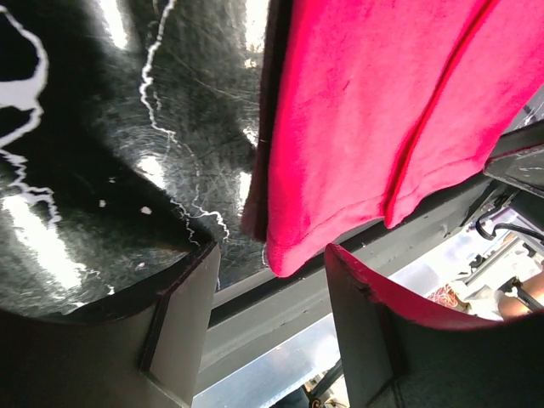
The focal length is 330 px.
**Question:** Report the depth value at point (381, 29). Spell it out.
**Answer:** Eleven centimetres

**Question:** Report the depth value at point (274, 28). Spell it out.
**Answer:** Nine centimetres

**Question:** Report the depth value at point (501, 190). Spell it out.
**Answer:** Thirty-eight centimetres

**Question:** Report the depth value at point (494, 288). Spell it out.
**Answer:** One hundred thirty-five centimetres

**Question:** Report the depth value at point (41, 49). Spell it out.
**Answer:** Seven centimetres

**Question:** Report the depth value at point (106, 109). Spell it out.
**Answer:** Eight centimetres

